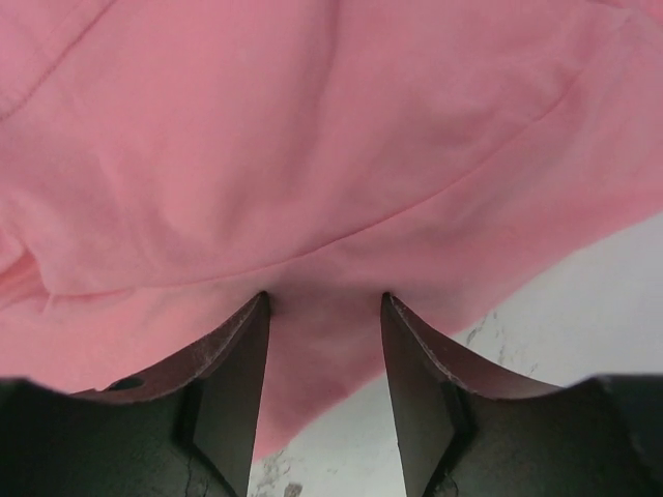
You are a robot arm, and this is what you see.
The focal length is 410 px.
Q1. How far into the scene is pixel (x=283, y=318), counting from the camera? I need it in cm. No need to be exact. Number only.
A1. 16

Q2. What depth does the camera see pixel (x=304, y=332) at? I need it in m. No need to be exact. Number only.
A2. 0.16

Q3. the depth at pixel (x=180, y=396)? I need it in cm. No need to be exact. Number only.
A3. 6

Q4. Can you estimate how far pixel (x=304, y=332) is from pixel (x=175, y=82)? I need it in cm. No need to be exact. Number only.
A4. 10

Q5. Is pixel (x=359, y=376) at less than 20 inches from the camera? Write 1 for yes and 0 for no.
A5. 1

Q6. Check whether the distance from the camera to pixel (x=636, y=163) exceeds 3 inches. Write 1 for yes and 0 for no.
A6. 1

